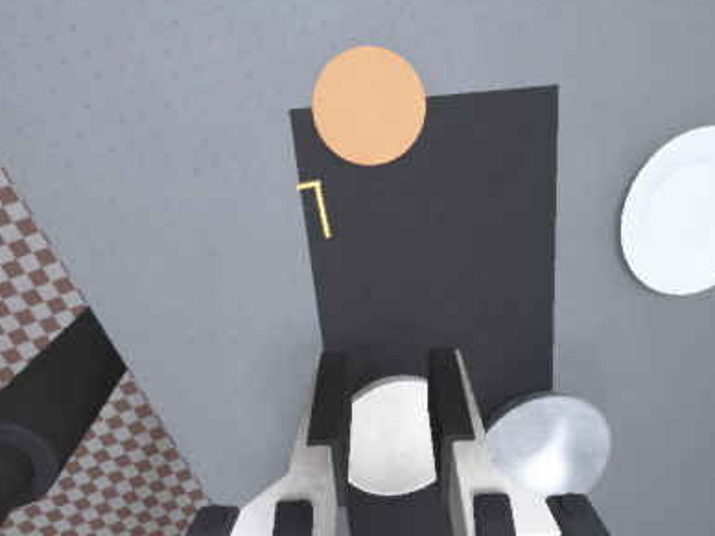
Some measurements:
Identify whichever of the bowl at pixel (391, 437) and the hex key at pixel (319, 201) lies farther from the camera. Use a full sentence.
Comparing how far the bowl at pixel (391, 437) and the hex key at pixel (319, 201) are from the camera, the farther is the bowl.
Can you tell how far pixel (282, 41) is from the camera? Measure in centimeters. Use a full sentence.
In camera coordinates, pixel (282, 41) has a depth of 36.0 cm.
Find out if the coaster at pixel (369, 105) is farther than 20 cm from the camera
Answer yes or no.
Yes
